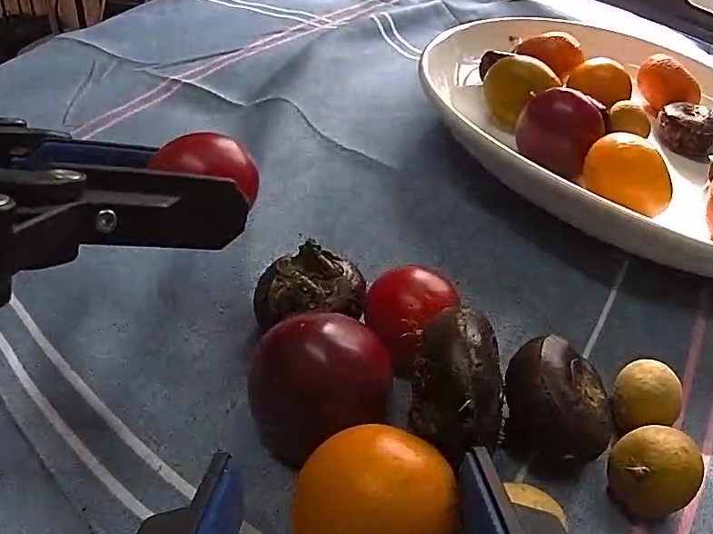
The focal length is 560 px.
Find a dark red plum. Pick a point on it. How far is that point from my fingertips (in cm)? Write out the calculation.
Where the fingertips would meet: pixel (357, 479), depth ≈ 12.9 cm
Dark red plum: pixel (320, 378), depth ≈ 13.5 cm
Ahead = object depth - fingertip depth = 13.5 - 12.9 = 0.6 cm
Right of the fingertips ≈ -0.9 cm
Down from the fingertips ≈ -2.4 cm
Total distance = √(ahead² + right² + down²) = √(0.6² + (-0.9)² + (-2.4)²) = 2.6 cm
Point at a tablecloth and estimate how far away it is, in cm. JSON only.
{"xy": [132, 425], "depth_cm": 15.8}
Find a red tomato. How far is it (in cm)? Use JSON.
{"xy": [209, 157], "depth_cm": 14.0}
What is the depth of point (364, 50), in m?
0.34
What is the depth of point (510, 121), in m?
0.26
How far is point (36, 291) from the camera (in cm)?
19.5
